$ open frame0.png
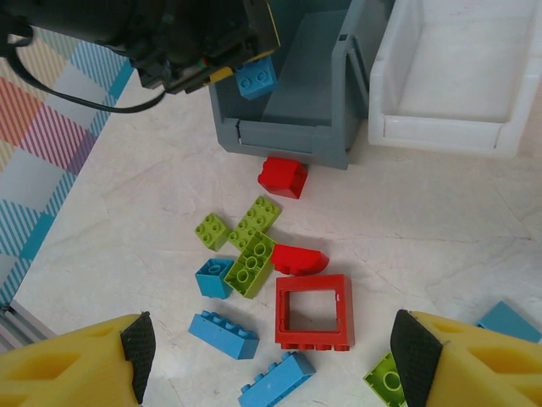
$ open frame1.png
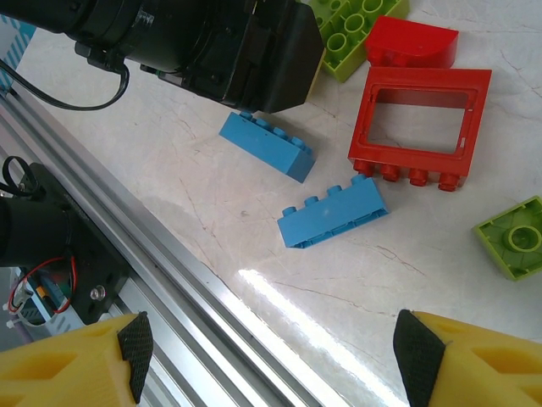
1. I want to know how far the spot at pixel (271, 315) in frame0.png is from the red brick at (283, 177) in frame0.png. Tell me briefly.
Looks like 5.6 inches.
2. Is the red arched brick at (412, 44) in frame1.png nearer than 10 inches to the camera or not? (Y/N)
Y
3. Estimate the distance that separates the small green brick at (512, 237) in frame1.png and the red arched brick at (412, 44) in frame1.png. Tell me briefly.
That's roughly 4.7 inches.
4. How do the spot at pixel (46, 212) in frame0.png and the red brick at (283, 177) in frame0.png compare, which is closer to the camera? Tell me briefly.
The red brick at (283, 177) in frame0.png sits closer.
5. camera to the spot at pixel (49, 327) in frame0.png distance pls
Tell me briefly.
I'd say 18.4 inches.
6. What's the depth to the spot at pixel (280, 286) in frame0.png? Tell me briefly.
It's roughly 12.1 inches from the lens.
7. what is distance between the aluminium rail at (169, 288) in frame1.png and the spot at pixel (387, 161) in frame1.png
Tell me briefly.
I get 8.0 inches.
